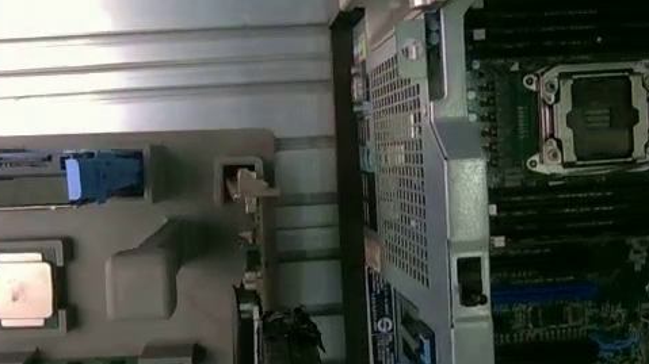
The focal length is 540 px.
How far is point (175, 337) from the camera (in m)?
0.373
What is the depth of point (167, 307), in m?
0.231
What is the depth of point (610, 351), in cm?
35.9
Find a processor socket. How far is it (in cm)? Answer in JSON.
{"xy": [598, 106], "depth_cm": 36.0}
